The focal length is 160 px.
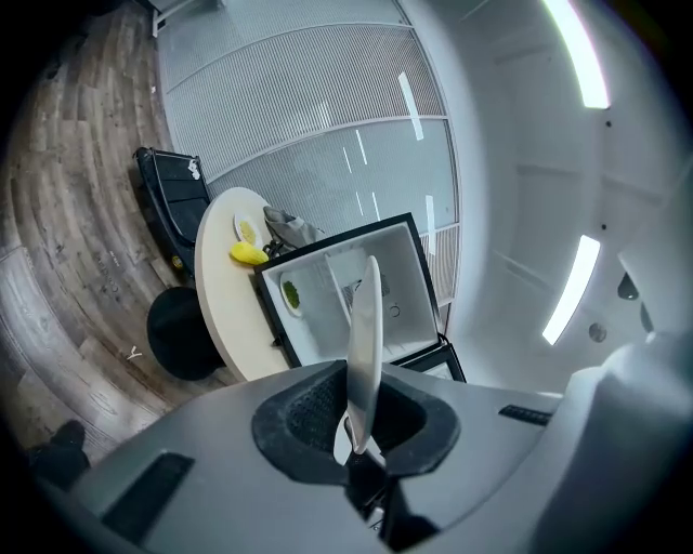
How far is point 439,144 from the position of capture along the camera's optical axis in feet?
3.793

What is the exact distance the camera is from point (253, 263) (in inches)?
16.18

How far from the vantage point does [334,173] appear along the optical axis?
3.865 ft

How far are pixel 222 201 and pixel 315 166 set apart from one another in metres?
1.022

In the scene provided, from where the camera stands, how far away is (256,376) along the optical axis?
0.297 meters

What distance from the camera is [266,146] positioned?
3.171 feet

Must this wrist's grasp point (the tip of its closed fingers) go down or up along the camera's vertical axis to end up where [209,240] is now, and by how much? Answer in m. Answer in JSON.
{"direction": "up", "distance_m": 0.131}

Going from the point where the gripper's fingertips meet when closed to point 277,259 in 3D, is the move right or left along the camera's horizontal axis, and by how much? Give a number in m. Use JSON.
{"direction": "left", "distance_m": 0.186}

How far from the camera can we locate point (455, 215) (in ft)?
5.025

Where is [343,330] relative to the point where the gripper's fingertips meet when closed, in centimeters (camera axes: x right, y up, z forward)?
(-2.0, -16.1, 52.3)

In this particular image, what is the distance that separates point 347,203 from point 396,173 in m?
0.521

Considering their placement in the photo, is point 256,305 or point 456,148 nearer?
point 256,305

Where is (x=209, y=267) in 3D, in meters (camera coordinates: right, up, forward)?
(-0.273, 0.018, 0.270)

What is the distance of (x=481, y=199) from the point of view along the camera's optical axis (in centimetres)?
150.8

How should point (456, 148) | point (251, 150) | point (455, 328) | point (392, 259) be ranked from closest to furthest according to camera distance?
point (392, 259) < point (251, 150) < point (456, 148) < point (455, 328)

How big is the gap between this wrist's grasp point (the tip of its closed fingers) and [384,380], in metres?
0.035

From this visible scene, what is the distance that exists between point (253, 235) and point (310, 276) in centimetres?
24.5

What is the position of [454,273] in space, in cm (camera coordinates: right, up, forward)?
(139.7, 4.8, 190.9)

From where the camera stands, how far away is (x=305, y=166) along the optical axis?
1.110 metres

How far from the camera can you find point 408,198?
1.370 metres

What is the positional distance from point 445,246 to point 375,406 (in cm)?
201.0

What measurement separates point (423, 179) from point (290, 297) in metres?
1.549

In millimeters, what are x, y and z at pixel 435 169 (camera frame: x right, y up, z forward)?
(840, 1020, 1272)

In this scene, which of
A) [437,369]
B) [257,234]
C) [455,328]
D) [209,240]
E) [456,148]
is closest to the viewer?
[209,240]

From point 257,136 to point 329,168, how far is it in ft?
2.034

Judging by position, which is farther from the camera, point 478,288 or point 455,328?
point 455,328

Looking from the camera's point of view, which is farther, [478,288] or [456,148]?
[478,288]
